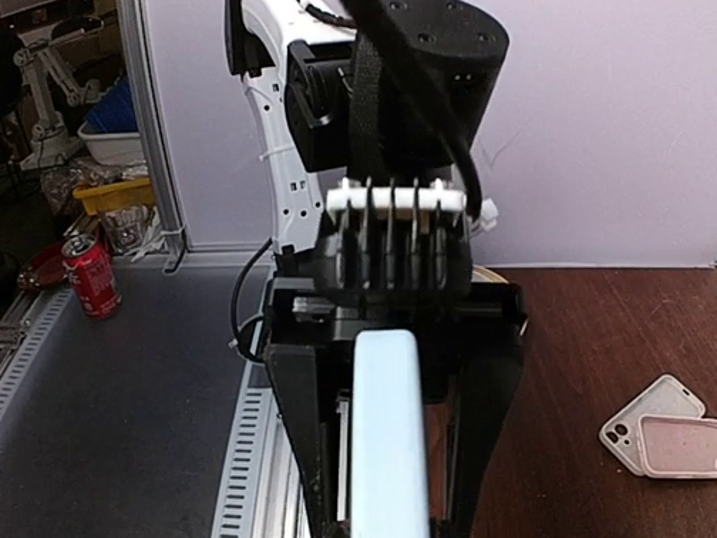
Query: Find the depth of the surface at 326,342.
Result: From where the picture was taken, the surface at 326,342 is about 17.5 cm away.
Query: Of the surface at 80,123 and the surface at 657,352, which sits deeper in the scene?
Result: Seen from the camera, of the surface at 80,123 and the surface at 657,352 the further one is the surface at 80,123.
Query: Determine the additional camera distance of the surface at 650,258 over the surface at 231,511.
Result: The surface at 650,258 is more remote from the camera than the surface at 231,511 by 35.9 cm.
